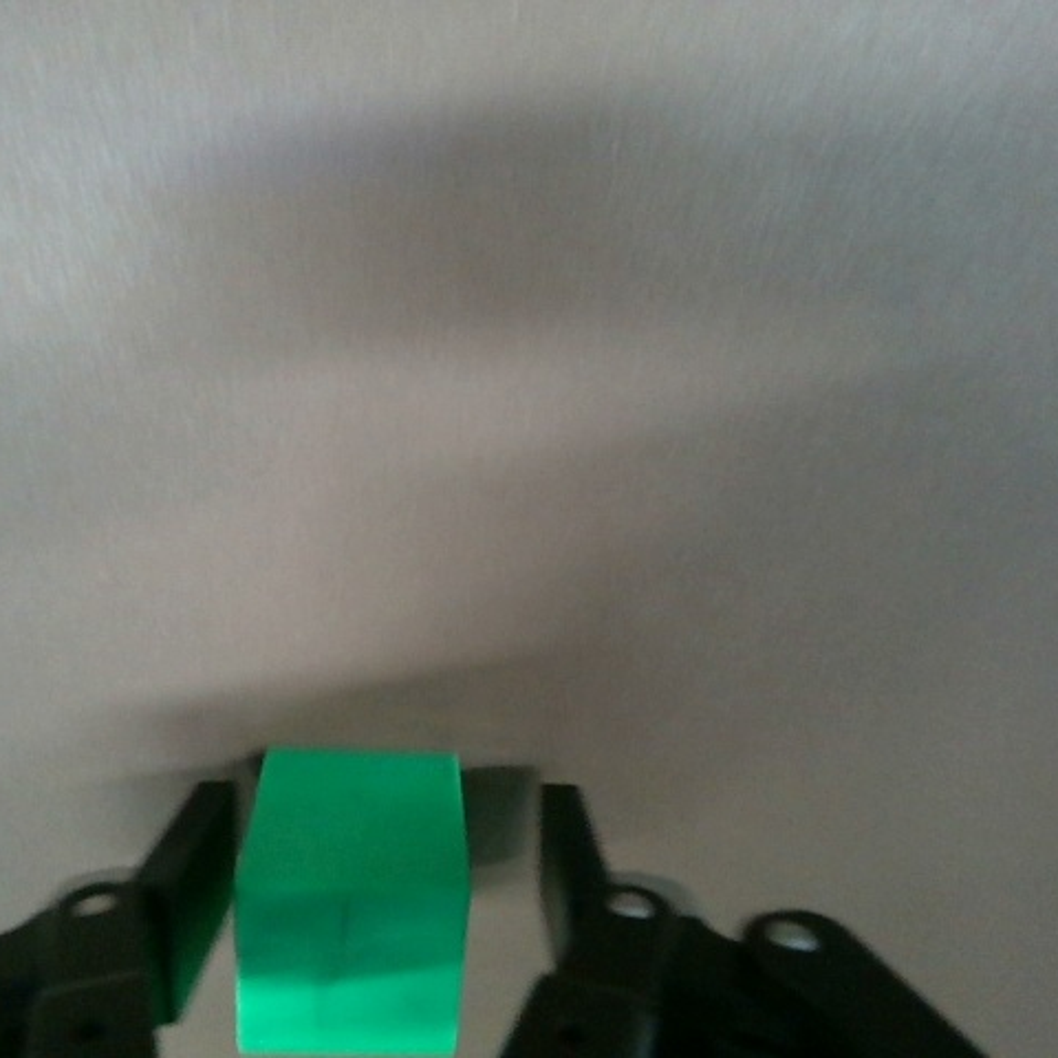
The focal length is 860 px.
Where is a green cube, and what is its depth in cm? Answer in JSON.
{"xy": [349, 900], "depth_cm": 12.1}
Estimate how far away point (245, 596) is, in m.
0.141
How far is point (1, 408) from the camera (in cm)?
12.9
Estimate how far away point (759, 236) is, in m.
0.123
